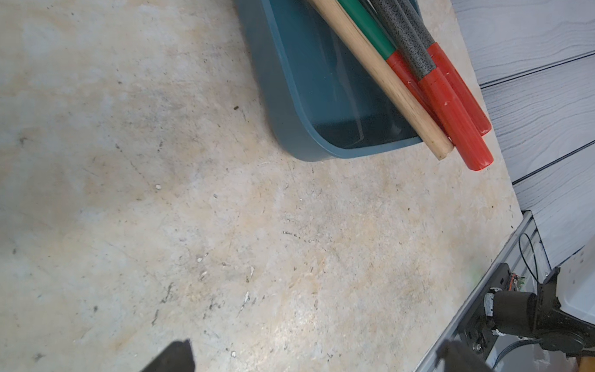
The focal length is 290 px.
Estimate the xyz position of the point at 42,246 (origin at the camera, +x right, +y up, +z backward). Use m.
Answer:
(-0.161, -0.035, -0.191)

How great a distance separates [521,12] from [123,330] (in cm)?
91.7

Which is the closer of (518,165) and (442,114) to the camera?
(442,114)

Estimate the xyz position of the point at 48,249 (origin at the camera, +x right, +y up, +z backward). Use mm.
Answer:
(-158, -38, -192)

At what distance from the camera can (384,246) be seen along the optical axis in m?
0.370

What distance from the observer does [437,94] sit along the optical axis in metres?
0.300

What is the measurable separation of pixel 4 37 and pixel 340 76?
303mm

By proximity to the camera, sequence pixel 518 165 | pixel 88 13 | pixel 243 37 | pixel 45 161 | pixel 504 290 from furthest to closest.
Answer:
pixel 518 165 > pixel 504 290 > pixel 243 37 > pixel 88 13 > pixel 45 161

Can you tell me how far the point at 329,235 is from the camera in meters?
0.322

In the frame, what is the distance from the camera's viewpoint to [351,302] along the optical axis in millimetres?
324

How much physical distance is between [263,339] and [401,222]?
0.234 m

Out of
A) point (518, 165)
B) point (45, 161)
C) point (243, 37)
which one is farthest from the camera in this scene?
point (518, 165)

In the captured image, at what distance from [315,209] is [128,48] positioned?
215 mm

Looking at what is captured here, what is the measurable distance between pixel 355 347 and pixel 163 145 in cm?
27.0

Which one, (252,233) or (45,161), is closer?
(45,161)

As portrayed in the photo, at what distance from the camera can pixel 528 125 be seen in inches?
26.08

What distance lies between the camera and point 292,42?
33.4 cm

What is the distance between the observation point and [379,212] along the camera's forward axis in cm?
37.5

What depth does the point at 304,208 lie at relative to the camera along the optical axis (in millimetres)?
309

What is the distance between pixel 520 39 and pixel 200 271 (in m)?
0.822

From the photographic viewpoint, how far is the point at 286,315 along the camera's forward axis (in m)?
0.278

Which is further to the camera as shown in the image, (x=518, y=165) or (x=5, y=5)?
(x=518, y=165)

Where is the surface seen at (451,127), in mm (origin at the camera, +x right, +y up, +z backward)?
(164, 58, -306)
